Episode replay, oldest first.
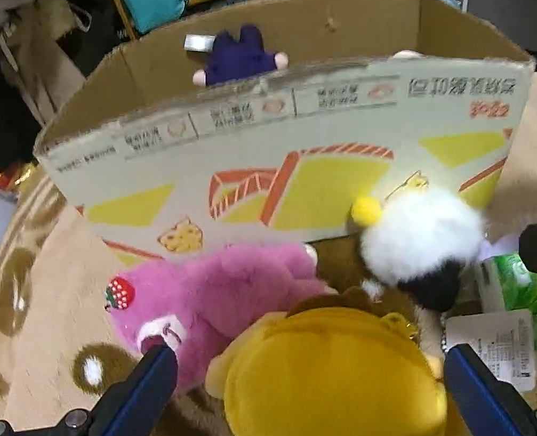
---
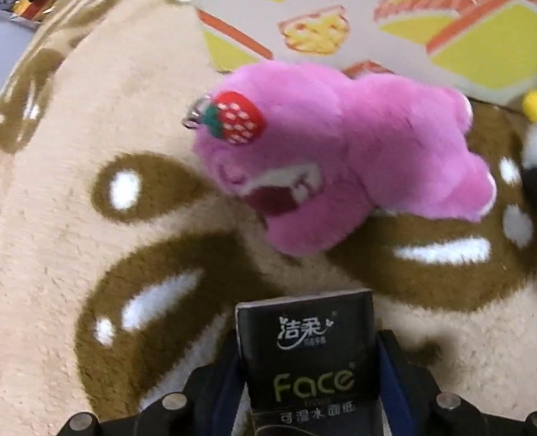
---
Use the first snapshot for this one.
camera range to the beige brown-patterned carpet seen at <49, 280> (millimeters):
237
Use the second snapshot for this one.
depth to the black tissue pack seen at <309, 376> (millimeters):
89
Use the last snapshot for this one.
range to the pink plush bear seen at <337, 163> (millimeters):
97
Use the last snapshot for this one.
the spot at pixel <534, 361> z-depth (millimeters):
101
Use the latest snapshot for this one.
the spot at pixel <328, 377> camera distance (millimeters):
89
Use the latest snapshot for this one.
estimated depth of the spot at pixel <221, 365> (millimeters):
90
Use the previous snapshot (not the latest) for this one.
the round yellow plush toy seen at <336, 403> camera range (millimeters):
95
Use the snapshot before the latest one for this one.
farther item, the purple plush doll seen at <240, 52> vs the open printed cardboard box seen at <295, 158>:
purple plush doll
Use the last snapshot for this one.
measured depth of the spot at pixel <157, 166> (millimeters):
143
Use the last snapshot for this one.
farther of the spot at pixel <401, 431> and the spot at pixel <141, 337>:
spot at pixel <141, 337>
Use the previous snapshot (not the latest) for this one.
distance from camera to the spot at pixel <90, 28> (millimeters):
786
